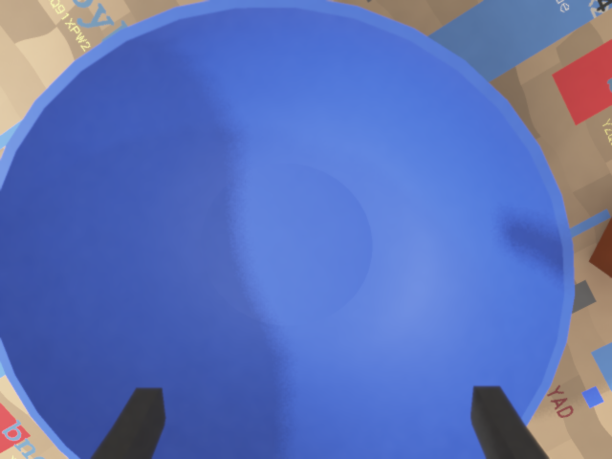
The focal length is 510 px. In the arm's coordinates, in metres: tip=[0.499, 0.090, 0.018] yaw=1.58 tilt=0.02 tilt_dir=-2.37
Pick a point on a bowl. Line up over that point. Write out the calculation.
Bowl: at (278, 239)
Spot straight below the gripper: (319, 246)
Error right in the image ≈ -0.017 m
Error up in the image ≈ 0.003 m
Image right, in the arm's axes = (cos(yaw), sin(yaw)) = (cos(1.58), sin(1.58)) = (-0.009, 1.000)
Image up, in the arm's axes = (-sin(yaw), cos(yaw)) = (-1.000, -0.009)
Move = error right × image right + error up × image up = -0.017 × (-0.009, 1.000) + 0.003 × (-1.000, -0.009) = (-0.003, -0.017) m
New position = tip + move = (0.499, 0.090) + (-0.003, -0.017) = (0.496, 0.073) m
Length of the move = √((-0.003)² + (-0.017)²) = 0.017 m
Already lined up (within 0.02 m)? 0.017 < 0.02, so yes
